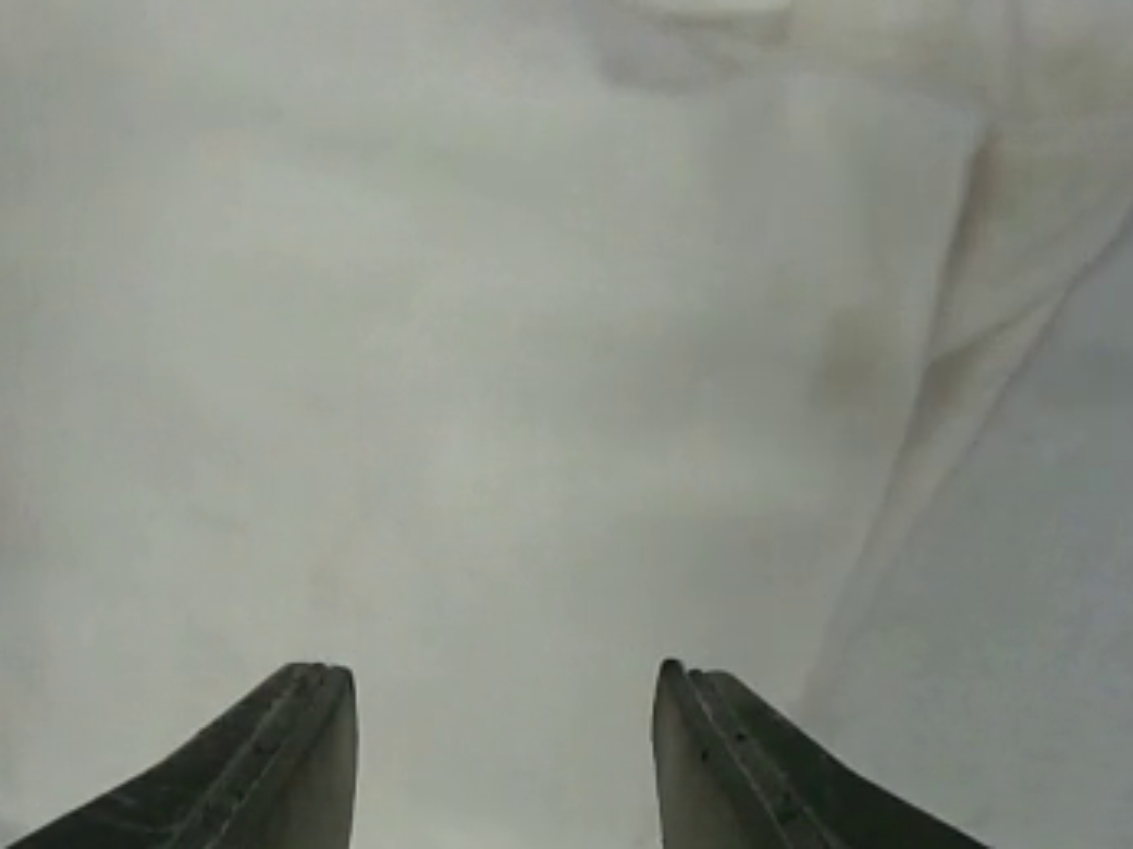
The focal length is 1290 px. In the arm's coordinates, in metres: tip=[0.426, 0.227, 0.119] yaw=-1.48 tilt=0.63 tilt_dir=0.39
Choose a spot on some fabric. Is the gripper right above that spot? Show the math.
Fabric: pixel (285, 217)
Spot straight below the gripper: (607, 461)
Error right in the picture ≈ -0.066 m
Error up in the picture ≈ 0.046 m
Picture right, in the arm's axes = (cos(yaw), sin(yaw)) = (cos(-1.48), sin(-1.48)) = (0.091, -0.996)
Picture up, in the arm's axes = (-sin(yaw), cos(yaw)) = (0.996, 0.091)
Move = error right × picture right + error up × picture up = -0.066 × (0.091, -0.996) + 0.046 × (0.996, 0.091) = (0.040, 0.070) m
New position = tip + move = (0.426, 0.227) + (0.040, 0.070) = (0.466, 0.297) m
Distance to move = √(0.040² + 0.070²) = 0.081 m
Lined up (within 0.02 m)? 0.081 ≥ 0.02, so no
